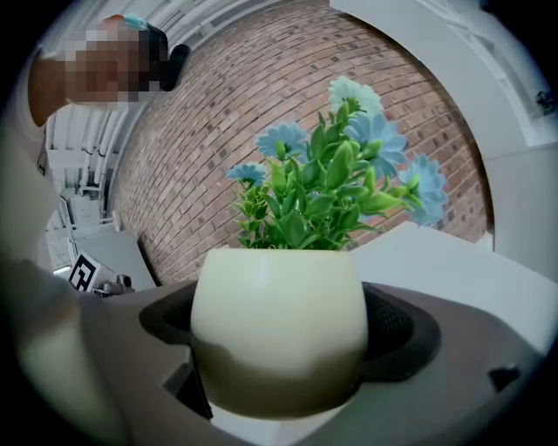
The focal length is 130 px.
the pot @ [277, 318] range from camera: 47 mm.
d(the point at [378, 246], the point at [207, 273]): 435 mm.
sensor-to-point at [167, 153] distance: 595 mm.
